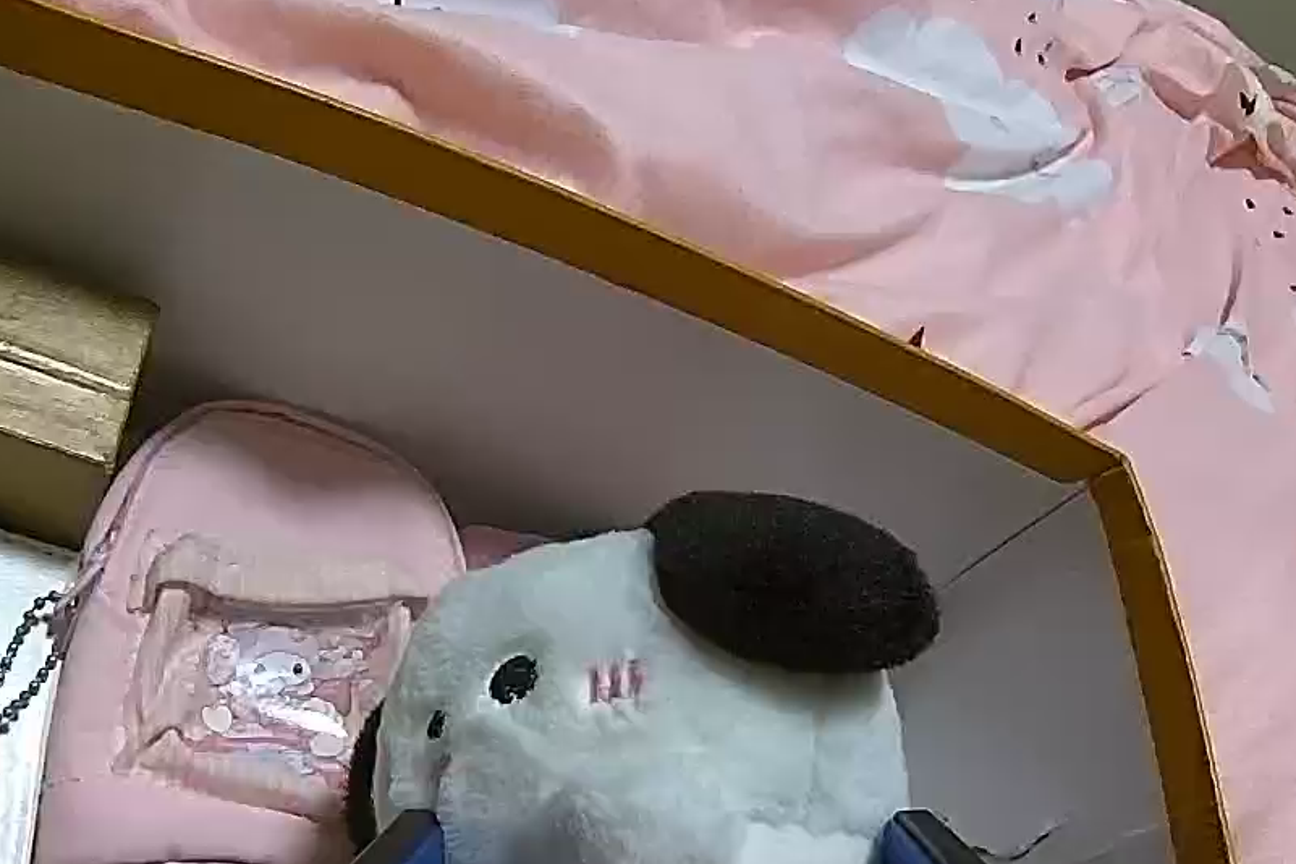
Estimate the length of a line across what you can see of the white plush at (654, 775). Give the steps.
True size ≈ 5.6 cm
Edges: (433, 812), (899, 735)
Size in the image = √((899 - 433)² + (812 - 735)²) = 472 px
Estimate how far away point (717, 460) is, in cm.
29.4
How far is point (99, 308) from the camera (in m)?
0.217
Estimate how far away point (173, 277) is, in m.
0.228
